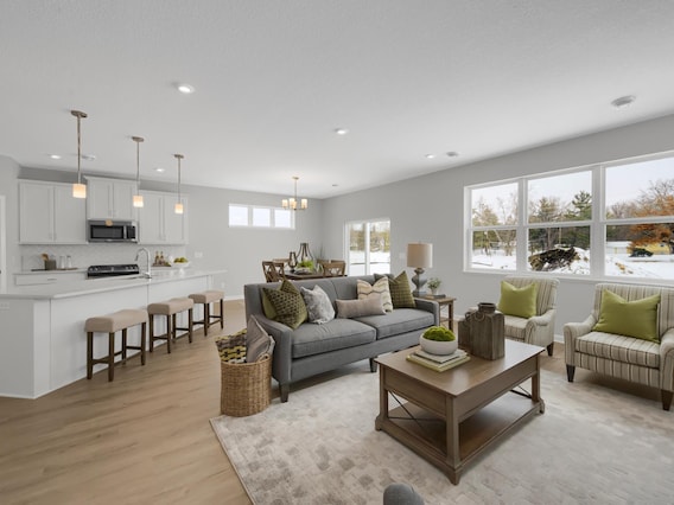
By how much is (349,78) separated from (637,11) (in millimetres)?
1862

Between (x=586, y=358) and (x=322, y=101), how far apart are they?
11.3 feet

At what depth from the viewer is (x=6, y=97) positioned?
115 inches

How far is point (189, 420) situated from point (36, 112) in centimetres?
346

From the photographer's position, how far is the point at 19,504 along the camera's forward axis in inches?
63.1

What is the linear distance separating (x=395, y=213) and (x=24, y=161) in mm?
6551

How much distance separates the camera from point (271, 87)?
273cm

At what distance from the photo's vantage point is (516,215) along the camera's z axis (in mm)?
4702

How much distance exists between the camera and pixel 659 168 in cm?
344

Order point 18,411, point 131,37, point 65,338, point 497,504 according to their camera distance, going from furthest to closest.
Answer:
point 65,338, point 18,411, point 131,37, point 497,504

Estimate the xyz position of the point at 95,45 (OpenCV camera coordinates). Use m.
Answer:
(-1.66, -1.42, 2.16)

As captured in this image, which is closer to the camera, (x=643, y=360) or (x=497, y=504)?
(x=497, y=504)

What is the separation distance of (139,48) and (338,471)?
3061 millimetres

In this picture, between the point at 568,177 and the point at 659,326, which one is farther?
the point at 568,177

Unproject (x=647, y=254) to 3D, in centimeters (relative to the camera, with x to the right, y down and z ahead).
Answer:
(358, 2, 351)

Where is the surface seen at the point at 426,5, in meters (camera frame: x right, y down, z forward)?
(0.52, -1.44, 1.79)

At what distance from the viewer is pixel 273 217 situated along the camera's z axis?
26.7ft

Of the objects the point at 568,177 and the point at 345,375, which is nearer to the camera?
the point at 345,375

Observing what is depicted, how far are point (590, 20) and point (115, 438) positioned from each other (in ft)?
13.6

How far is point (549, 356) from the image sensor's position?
143 inches

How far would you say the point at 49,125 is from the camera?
11.7 ft

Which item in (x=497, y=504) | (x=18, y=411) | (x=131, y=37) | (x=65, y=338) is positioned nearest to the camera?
(x=497, y=504)

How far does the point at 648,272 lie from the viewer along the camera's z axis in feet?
11.5
